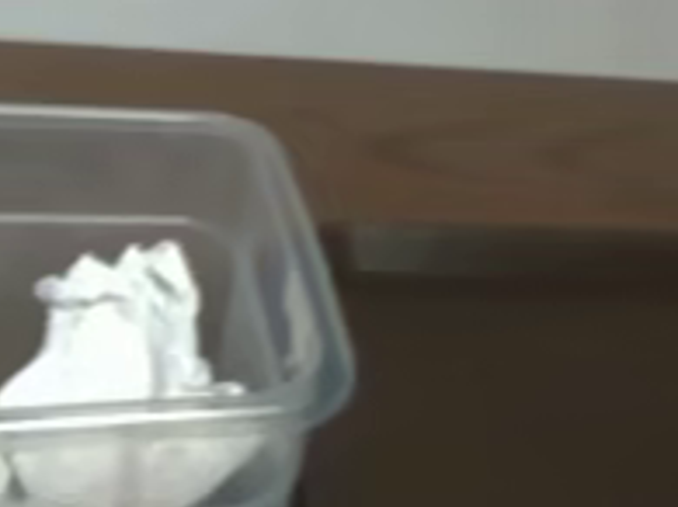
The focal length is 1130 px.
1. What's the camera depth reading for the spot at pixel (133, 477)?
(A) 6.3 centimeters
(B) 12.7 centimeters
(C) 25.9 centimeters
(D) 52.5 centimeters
C
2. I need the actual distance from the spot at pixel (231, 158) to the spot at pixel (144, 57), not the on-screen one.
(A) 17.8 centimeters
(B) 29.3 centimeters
B
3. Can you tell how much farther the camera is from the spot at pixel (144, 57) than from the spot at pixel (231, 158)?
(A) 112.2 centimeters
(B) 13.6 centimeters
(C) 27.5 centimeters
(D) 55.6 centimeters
C
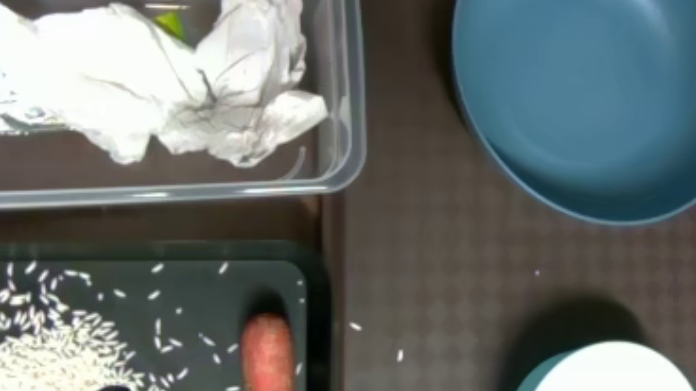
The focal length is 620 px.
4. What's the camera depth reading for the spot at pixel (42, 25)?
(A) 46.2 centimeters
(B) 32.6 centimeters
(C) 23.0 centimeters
B
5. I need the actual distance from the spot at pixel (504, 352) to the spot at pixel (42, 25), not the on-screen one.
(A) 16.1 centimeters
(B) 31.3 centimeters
B
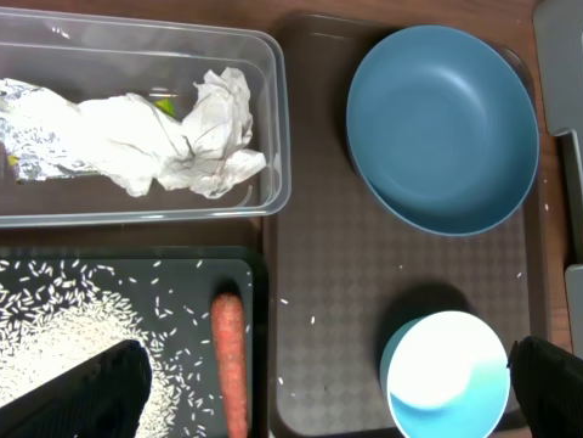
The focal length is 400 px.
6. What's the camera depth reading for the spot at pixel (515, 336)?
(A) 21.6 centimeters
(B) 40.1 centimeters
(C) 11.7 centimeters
B
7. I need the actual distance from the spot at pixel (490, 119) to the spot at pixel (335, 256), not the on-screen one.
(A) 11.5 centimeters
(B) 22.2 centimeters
B
